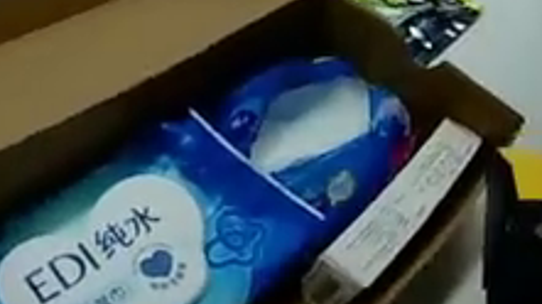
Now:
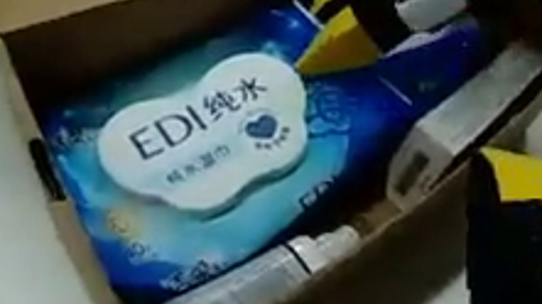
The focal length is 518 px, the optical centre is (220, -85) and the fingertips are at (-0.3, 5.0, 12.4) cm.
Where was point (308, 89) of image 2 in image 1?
[207, 211]
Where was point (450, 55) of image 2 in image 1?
[366, 155]
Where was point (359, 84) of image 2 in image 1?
[263, 200]
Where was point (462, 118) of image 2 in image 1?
[377, 238]
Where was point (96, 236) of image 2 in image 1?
out of view
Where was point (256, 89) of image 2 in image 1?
[148, 220]
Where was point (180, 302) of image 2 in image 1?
out of view
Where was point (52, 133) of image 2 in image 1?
out of view
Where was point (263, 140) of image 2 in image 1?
[159, 280]
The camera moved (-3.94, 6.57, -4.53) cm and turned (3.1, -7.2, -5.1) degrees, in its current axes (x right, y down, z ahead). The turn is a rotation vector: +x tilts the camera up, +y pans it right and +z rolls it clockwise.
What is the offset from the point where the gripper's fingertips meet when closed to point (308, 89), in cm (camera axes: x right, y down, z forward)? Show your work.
Match in image 1: (207, 211)
Lens distortion: too large to triangulate
Depth: about 26.2 cm
Right of the camera: about 4.7 cm
Down from the camera: about 9.3 cm
From the fingertips = (right, down, depth) - fingertips = (4.7, 9.3, 26.2) - (-0.3, 5.0, 12.4) = (5.0, 4.3, 13.8) cm
Would the fingertips close on that exact spot? no
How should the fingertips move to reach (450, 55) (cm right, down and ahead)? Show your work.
Match in image 1: (366, 155)
Lens distortion: too large to triangulate
Depth: about 27.4 cm
Right of the camera: about 13.4 cm
Down from the camera: about 8.2 cm
From the fingertips = (right, down, depth) - fingertips = (13.4, 8.2, 27.4) - (-0.3, 5.0, 12.4) = (13.7, 3.2, 15.0) cm
Would the fingertips close on that exact spot? no
